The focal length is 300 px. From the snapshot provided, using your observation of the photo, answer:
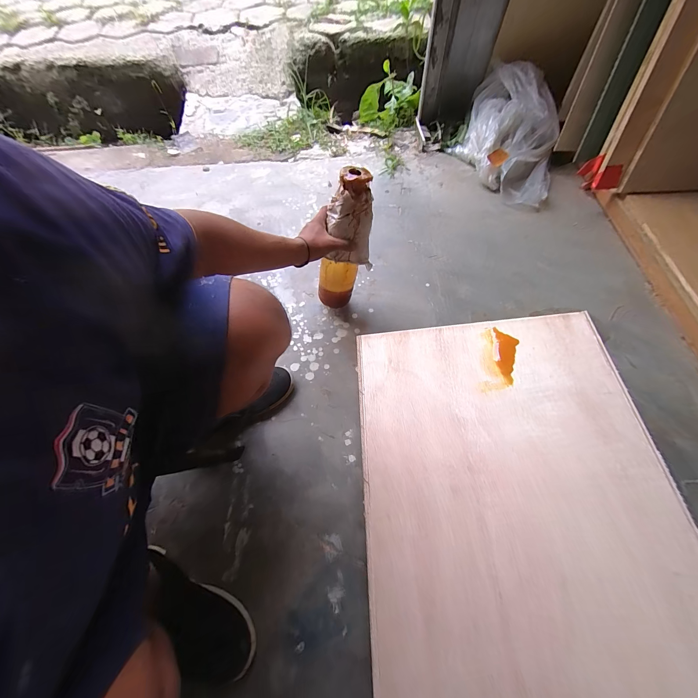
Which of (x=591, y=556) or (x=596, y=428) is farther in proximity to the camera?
(x=596, y=428)

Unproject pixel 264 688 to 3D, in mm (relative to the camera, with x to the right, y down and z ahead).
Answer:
(-130, 523, 457)

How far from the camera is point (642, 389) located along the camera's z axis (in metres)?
0.661

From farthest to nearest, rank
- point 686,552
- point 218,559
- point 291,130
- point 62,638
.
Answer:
point 291,130 → point 218,559 → point 686,552 → point 62,638

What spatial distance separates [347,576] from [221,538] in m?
0.239

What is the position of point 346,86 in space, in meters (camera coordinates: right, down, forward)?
(-0.013, -1.219, 1.376)

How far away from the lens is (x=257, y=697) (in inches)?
17.82

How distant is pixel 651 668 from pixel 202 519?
65.7cm

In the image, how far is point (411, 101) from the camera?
1223mm

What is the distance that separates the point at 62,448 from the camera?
17.2 cm

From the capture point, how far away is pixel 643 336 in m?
0.729

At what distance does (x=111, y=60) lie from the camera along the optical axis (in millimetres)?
1297

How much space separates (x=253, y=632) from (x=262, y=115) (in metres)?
1.736

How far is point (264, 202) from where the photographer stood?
3.320 ft

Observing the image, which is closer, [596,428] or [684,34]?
[596,428]

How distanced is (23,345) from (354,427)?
1.794ft

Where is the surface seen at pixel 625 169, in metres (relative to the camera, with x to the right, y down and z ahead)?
(0.797, -0.518, 0.853)

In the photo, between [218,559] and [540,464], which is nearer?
[540,464]

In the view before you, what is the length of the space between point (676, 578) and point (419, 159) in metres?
1.252

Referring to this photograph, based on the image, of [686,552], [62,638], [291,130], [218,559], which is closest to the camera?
[62,638]

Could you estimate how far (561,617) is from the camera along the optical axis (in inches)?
14.06

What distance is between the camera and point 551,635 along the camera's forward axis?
0.351 metres

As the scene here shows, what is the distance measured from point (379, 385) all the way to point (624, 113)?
106.0cm
